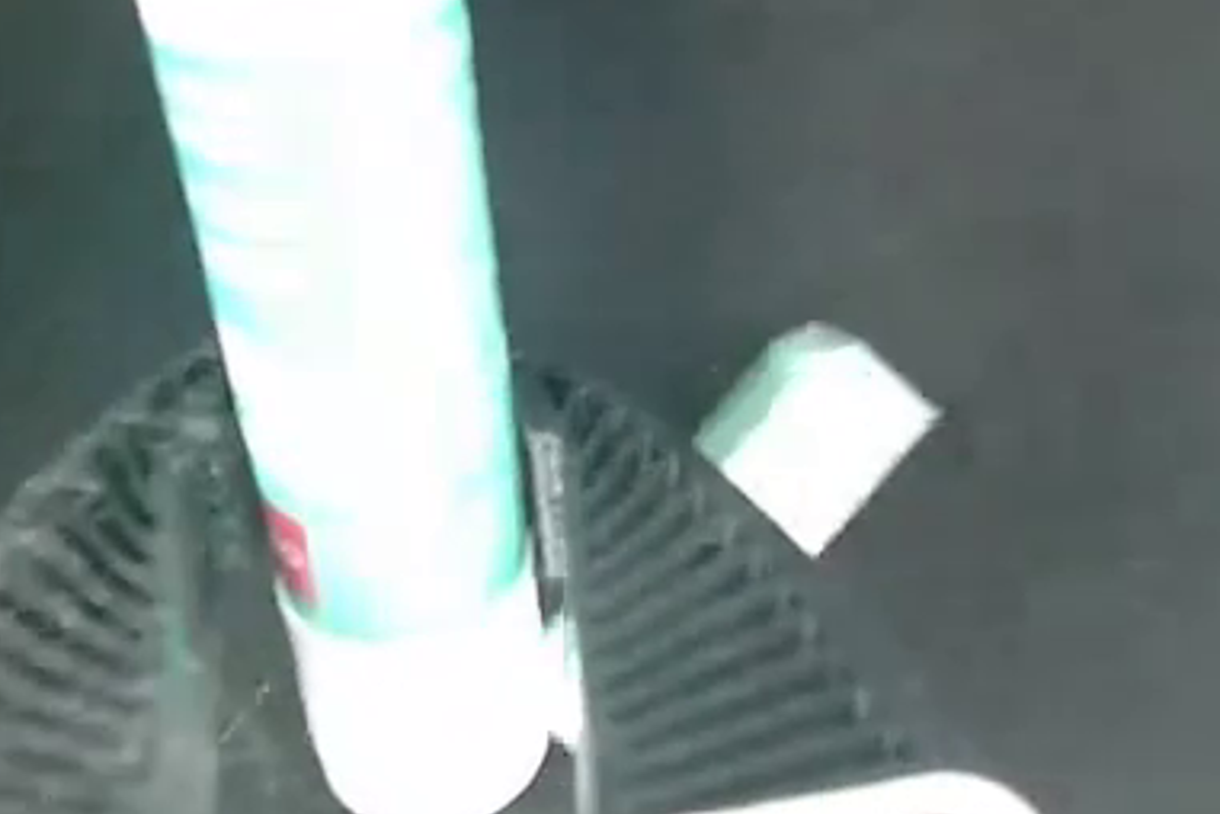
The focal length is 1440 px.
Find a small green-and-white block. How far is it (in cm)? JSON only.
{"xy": [814, 424], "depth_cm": 19.3}
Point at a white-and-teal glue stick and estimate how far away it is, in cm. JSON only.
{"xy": [328, 251], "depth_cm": 10.6}
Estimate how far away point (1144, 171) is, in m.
0.202
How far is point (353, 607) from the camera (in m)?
0.119
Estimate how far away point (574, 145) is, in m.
0.188
